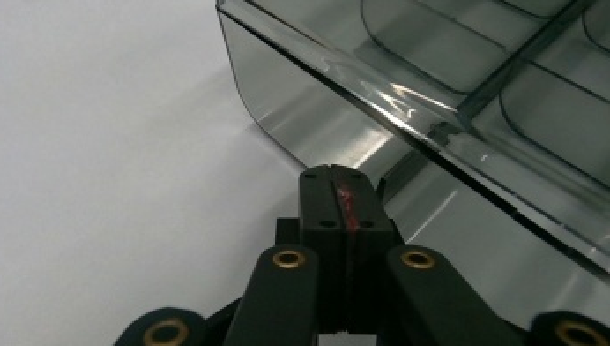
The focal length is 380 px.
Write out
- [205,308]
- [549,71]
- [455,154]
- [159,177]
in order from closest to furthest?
[455,154] < [205,308] < [159,177] < [549,71]

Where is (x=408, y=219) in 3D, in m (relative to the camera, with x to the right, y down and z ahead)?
(0.031, 0.014, 0.116)

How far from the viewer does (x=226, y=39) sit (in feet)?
0.349

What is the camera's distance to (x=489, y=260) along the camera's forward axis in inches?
4.31

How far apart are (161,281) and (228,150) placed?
4.8 centimetres

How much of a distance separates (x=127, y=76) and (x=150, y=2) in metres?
0.048

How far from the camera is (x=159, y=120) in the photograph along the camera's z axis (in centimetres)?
13.9

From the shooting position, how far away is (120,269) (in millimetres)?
110

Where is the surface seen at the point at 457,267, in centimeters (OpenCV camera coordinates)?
(4.3, 2.7, 10.8)

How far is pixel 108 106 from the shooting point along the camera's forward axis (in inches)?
5.64

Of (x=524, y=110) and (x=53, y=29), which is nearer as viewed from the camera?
(x=524, y=110)

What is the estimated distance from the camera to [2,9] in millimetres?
175

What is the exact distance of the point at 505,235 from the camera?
113 mm

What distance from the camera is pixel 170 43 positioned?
161 millimetres

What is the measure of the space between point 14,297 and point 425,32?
0.172m

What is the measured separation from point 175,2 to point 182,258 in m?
0.125

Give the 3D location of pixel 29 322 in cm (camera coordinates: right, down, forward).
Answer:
(-7.7, 4.1, 10.2)

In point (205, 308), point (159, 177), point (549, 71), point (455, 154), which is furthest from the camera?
point (549, 71)

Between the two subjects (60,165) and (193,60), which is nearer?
(60,165)

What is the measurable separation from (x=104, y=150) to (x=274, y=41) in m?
0.079

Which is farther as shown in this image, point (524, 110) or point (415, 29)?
point (415, 29)

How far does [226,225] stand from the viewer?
117 mm

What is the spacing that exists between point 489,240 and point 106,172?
124 mm
